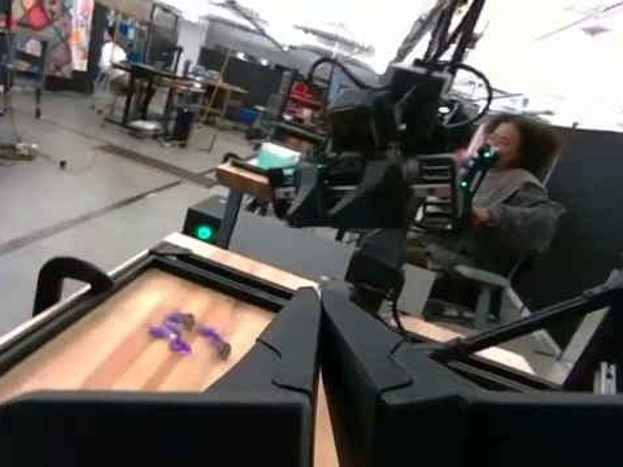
Input: the camera and the spot at (221, 201) less than 1 m apart? Reply YES or NO.
Output: NO
Input: Estimate the distance that separates the spot at (598, 47) and the spot at (242, 179). Round it. Tell me briefly.
Output: About 4.5 m.
Input: What's the distance between the spot at (135, 138) and the spot at (523, 64)? Round it. Tell me briefly.
Output: ~4.7 m
Input: The spot at (135, 138) is how far from the camera? Round it. Tell me briefly.
Output: It's roughly 5.4 m from the lens.
Input: Which has the larger distance to the camera, the spot at (602, 257) or the spot at (598, 47)? Tell me briefly.
Output: It would be the spot at (598, 47).
